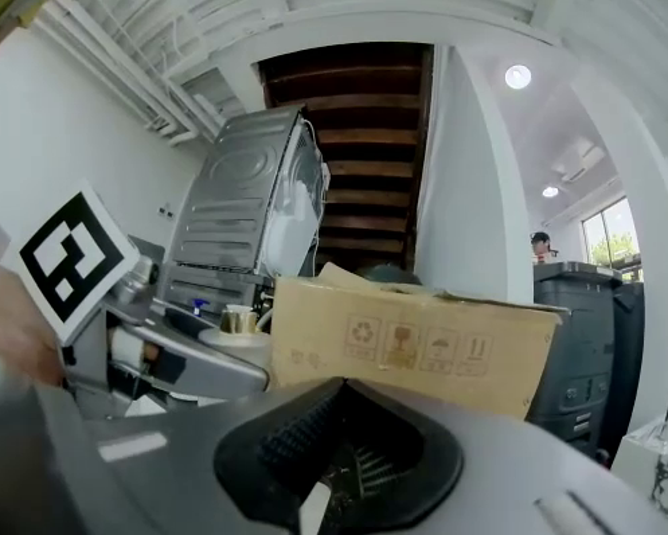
[INFO] larger camera distance point [186, 135] or point [383, 354]: Point [186, 135].
[INFO] front-most of point [170, 179], point [441, 140]: Point [441, 140].
[INFO] nearer of point [196, 202] and point [381, 223]: Point [196, 202].
[INFO] point [258, 148] distance from viewpoint: 83 centimeters.
